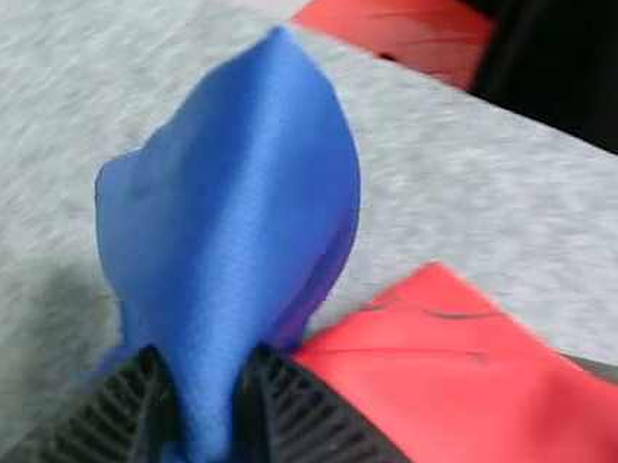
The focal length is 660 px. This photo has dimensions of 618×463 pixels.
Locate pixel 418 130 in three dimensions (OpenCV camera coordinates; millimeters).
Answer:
(64, -59, 388)

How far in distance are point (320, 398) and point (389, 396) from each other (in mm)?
156

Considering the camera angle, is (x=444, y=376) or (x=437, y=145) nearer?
(x=444, y=376)

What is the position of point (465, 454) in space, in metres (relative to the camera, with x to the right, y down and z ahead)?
(0.061, 0.088, 0.261)

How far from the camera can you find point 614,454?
0.27 metres

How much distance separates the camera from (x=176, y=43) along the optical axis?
1.396 ft

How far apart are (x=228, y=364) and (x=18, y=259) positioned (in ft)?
0.92

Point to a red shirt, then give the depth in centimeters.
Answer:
(513, 408), 27.5 centimeters

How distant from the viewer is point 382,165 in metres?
0.38

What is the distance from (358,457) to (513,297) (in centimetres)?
26.3

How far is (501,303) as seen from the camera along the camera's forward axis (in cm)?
34.0

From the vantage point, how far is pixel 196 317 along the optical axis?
0.13 m

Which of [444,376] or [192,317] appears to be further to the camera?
[444,376]

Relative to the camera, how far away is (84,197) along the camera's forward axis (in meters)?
0.38

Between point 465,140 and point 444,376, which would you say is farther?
point 465,140

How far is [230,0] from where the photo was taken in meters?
0.44

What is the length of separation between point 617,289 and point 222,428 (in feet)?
0.91

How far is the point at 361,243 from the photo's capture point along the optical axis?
0.36m

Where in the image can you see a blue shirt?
(237,232)
